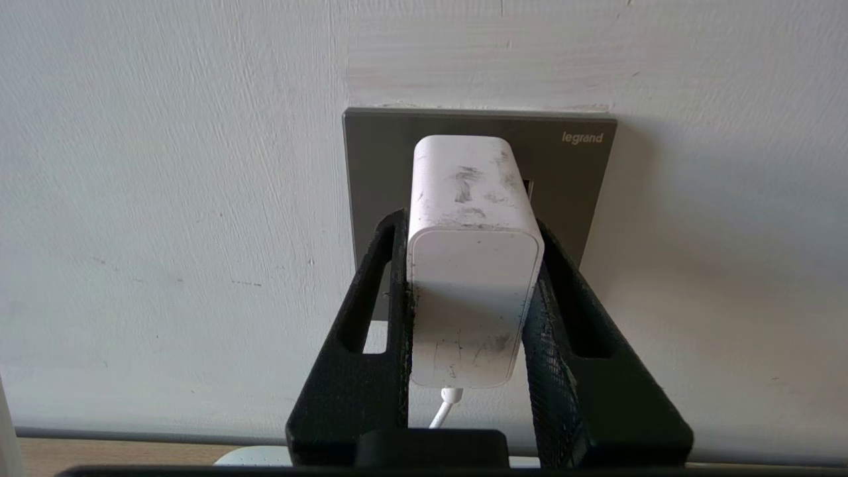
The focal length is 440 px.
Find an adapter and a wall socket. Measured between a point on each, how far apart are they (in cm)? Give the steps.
Adapter: at (472, 258), depth ≈ 9.6 cm
Wall socket: at (577, 172), depth ≈ 15.1 cm
Difference across the image ≈ 5.2 cm
Depth difference = 15.1 - 9.6 = 5.5 cm
Straight-line distance = √(difference across the image² + depth difference²) = √(5.2² + 5.5²) = 7.6 cm
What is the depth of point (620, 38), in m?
0.138
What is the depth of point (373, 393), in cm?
7.2
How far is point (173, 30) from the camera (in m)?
0.139
